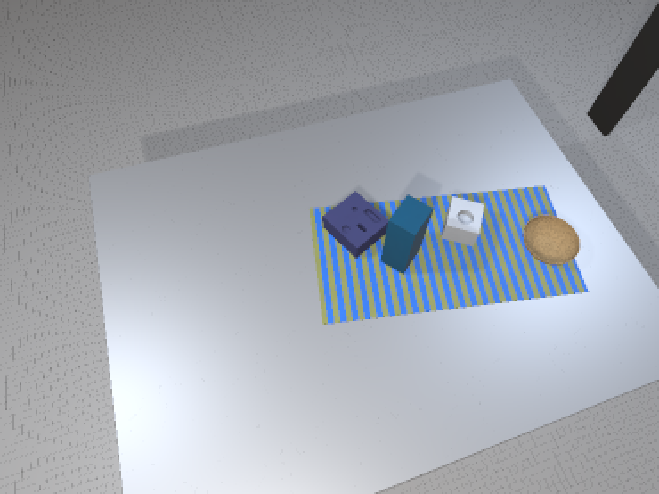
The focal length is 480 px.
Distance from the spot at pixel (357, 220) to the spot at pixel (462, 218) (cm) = 26
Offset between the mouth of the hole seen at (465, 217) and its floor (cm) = 2
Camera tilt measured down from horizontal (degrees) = 61
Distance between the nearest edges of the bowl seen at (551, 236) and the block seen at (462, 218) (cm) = 11
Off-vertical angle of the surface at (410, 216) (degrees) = 90
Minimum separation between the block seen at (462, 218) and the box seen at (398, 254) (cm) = 7
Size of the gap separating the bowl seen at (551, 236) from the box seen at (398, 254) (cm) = 25
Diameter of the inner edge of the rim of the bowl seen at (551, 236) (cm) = 14
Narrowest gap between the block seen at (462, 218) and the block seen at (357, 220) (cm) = 14
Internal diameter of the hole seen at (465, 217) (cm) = 4
